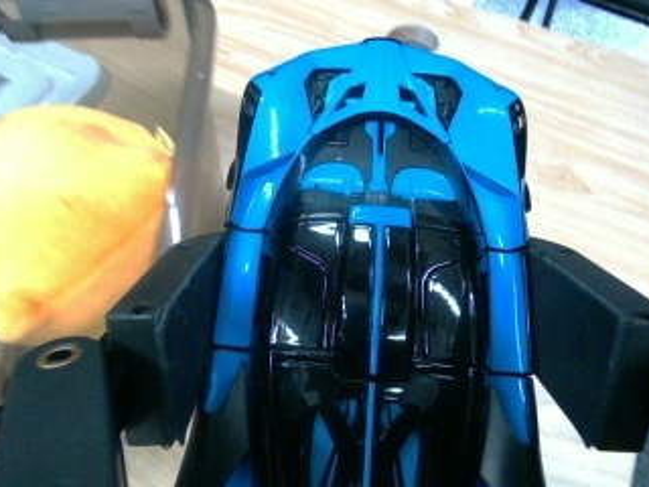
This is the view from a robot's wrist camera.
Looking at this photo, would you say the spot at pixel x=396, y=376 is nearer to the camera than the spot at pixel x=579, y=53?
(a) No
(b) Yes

b

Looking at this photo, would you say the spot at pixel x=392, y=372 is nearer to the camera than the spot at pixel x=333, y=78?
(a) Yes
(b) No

a

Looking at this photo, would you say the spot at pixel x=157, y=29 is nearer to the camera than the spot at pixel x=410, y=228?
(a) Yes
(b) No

b

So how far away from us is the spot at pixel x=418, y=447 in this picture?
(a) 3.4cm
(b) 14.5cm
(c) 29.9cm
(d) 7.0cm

d

